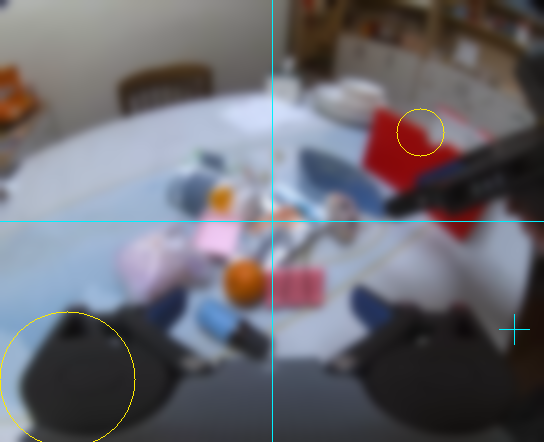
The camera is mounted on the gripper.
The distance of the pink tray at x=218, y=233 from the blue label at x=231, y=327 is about 10.1 cm.
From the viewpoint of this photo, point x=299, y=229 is 26.8 cm away.
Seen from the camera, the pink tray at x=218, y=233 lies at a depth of 24.7 cm.
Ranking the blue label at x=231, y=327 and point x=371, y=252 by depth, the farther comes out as point x=371, y=252.
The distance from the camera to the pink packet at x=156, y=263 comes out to 18.8 cm.
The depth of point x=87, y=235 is 25.7 cm.
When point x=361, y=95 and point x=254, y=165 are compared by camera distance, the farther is point x=361, y=95.
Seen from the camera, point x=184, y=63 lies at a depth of 100.7 cm.
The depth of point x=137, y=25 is 75.1 cm.
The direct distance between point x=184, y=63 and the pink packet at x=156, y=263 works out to 120.7 cm.
